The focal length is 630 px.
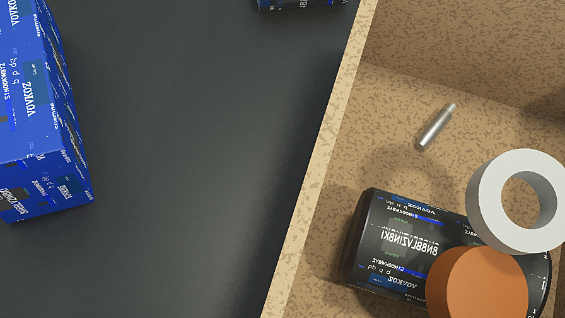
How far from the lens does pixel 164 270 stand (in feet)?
1.412

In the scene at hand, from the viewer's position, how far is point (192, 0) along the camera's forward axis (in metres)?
0.522

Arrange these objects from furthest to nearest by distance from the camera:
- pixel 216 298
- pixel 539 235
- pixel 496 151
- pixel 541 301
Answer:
pixel 496 151 → pixel 216 298 → pixel 541 301 → pixel 539 235

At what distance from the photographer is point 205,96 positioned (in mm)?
487

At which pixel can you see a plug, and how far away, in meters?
[435, 127], 0.475 meters

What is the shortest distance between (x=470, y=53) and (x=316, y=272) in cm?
19.5

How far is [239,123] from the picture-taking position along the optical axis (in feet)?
1.573

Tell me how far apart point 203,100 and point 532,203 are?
0.858 feet

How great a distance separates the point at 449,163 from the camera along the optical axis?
1.562 ft

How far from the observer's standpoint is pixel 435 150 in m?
0.479

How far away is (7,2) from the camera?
400 millimetres

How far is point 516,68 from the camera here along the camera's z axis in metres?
0.457

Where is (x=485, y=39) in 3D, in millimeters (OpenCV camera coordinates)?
(143, -84, 439)

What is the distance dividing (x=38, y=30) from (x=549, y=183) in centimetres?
31.8

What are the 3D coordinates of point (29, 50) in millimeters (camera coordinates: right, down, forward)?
(-157, -67, 387)

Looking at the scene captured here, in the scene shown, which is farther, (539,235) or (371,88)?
(371,88)

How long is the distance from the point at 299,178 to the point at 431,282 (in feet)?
0.472

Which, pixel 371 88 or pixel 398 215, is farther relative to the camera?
pixel 371 88
